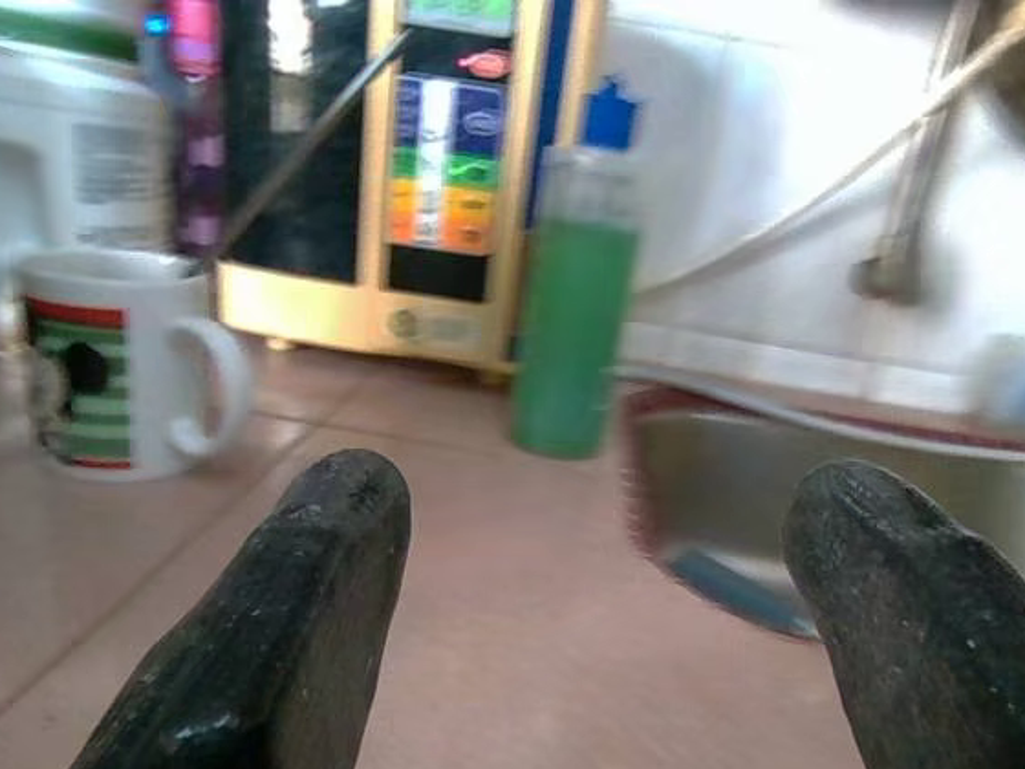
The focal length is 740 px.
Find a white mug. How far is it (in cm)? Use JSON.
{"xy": [119, 321], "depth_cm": 30.6}
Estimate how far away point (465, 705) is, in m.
0.235
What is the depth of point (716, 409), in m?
0.601
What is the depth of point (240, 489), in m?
0.342
